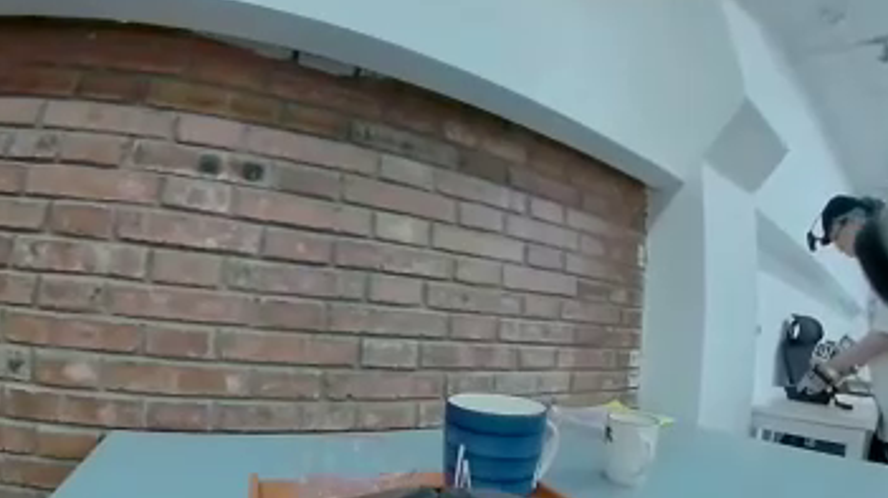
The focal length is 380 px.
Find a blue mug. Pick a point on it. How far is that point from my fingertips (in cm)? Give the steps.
Where the fingertips would meet: at (454, 484), depth ~ 11.0 cm
Blue mug: at (494, 438), depth ~ 24.3 cm
Ahead = object depth - fingertip depth = 24.3 - 11.0 = 13.3 cm
Right of the fingertips ~ 3.6 cm
Down from the fingertips ~ 3.2 cm
Total distance = sqrt(ahead**2 + right**2 + down**2) = sqrt(13.3**2 + 3.6**2 + 3.2**2) = 14.1 cm
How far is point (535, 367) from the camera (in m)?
0.844
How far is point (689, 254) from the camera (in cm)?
91.8
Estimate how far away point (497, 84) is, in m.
0.637
